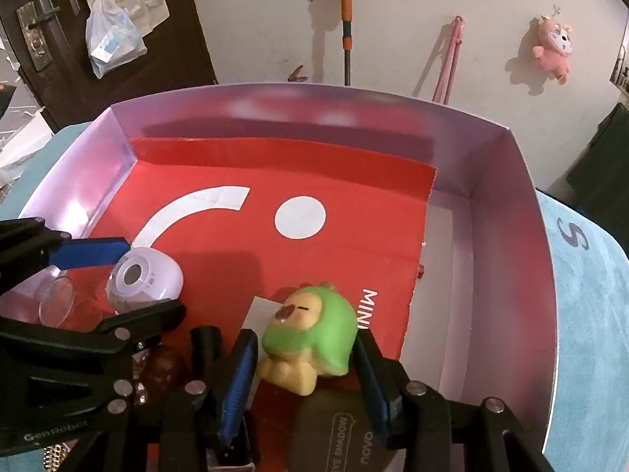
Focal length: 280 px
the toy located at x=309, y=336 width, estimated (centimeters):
3.5
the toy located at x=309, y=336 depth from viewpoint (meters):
0.098
